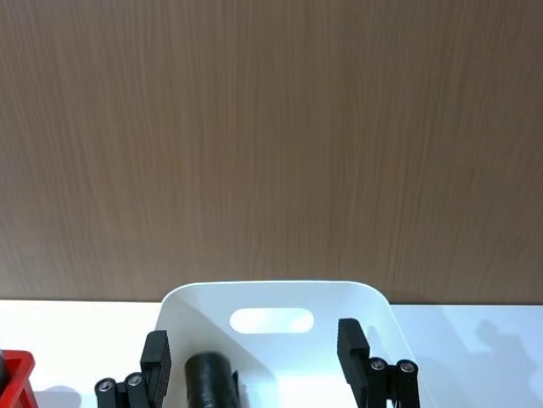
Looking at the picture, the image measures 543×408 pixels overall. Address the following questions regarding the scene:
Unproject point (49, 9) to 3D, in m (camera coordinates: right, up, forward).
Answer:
(-0.204, 0.179, 0.367)

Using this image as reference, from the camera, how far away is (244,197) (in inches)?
18.04

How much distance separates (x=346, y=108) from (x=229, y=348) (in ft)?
0.858

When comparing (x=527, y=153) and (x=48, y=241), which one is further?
(x=48, y=241)

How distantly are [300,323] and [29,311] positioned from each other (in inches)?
13.98

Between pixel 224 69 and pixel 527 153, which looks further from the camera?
pixel 527 153

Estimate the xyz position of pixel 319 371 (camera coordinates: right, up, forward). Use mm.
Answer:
(48, -167, 412)

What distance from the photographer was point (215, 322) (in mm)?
389

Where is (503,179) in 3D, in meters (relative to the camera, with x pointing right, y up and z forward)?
(0.243, 0.026, 0.449)

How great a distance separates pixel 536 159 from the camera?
0.438 meters

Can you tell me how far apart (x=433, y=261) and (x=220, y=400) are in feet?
1.018

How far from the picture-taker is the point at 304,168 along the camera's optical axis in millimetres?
442

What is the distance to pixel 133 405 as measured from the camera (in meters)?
0.127

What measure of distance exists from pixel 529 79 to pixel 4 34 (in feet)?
1.625

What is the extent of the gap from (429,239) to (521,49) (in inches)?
8.25

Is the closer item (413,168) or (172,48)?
(172,48)

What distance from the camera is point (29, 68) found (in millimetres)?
391

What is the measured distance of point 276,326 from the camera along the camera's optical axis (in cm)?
39.8

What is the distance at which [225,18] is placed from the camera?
1.218 ft

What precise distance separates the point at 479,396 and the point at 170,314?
12.11 inches

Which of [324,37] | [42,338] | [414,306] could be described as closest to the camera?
[324,37]

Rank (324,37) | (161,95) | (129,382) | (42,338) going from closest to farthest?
(129,382) → (324,37) → (161,95) → (42,338)

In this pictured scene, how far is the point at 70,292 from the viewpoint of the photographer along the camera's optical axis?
52.2cm
